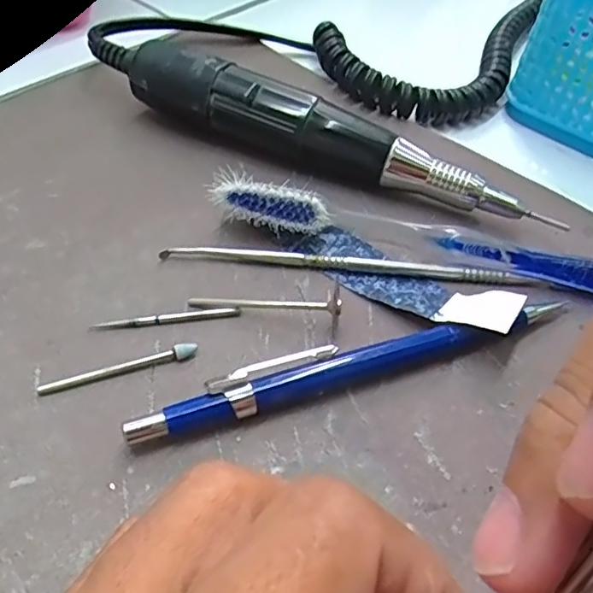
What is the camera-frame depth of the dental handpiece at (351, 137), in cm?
21.5
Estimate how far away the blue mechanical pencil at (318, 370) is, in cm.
16.1
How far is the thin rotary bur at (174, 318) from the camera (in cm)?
16.8
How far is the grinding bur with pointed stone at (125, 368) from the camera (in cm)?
15.6
